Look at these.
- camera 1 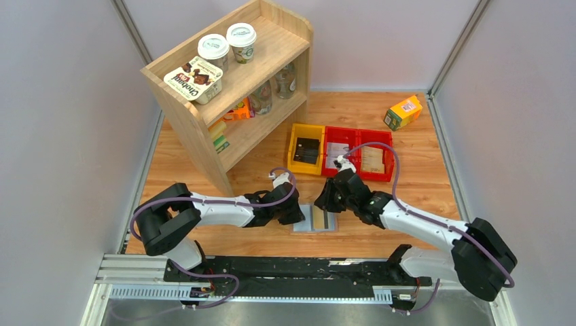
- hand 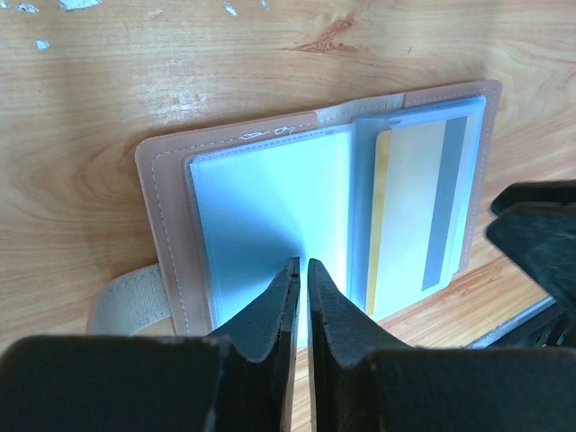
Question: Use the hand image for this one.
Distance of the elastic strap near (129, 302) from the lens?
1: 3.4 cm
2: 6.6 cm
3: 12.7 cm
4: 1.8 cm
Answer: 3

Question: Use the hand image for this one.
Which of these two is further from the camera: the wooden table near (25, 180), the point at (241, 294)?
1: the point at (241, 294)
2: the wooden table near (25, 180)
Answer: 1

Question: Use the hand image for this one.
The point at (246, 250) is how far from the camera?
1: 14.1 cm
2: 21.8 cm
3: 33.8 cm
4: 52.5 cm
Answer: 1

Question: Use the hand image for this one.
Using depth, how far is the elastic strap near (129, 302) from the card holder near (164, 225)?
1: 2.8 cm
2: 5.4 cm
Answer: 1

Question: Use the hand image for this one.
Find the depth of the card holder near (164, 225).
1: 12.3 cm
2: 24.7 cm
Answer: 1

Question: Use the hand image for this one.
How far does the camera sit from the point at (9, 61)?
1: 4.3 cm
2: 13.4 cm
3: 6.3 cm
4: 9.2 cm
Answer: 4

